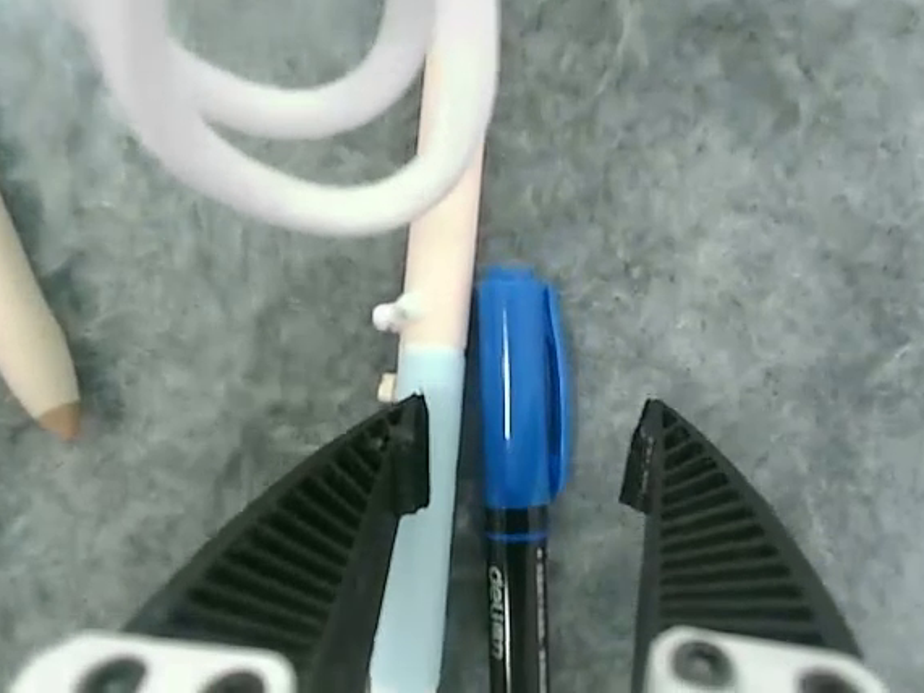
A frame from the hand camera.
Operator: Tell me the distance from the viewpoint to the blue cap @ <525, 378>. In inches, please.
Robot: It's 5 in away.
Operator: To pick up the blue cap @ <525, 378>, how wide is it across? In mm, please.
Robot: My estimate is 15 mm.
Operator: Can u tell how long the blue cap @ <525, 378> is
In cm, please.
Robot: Around 4 cm long.
